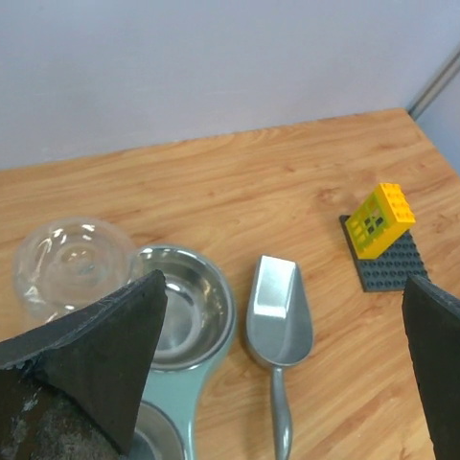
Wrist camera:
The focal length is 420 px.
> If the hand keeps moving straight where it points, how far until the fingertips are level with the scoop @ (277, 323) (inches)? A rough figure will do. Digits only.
6
